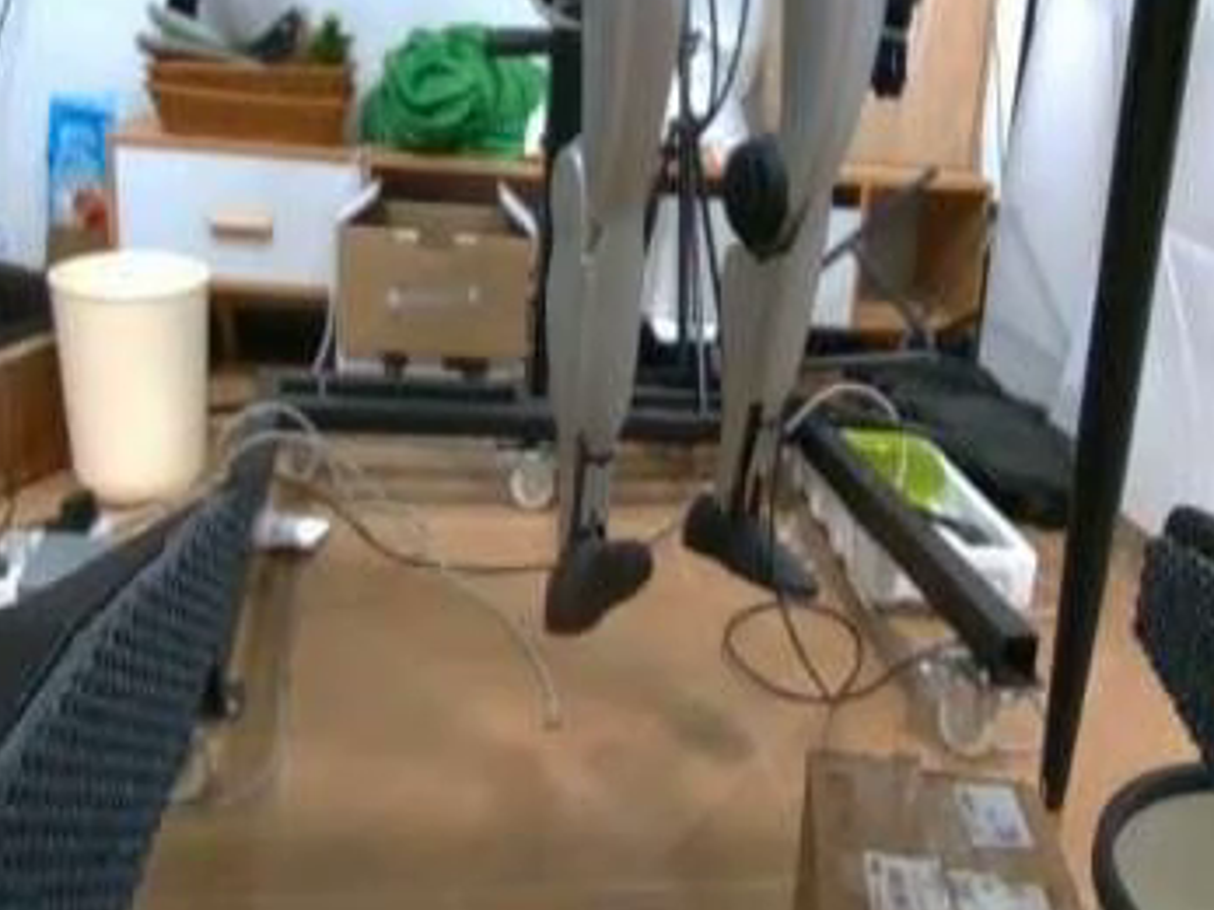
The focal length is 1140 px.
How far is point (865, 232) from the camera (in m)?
2.44
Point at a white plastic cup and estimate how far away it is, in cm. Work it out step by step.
Location: (131, 306)
Edges: (61, 379), (204, 379)
Size in the image = 204 - 61 = 143 px
Real size: about 21.7 cm
Depth = focal length * real size / size in the image = 1140 * 21.7 / 143 = 173.0 cm
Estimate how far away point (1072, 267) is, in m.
2.19
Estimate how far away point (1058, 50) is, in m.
2.23
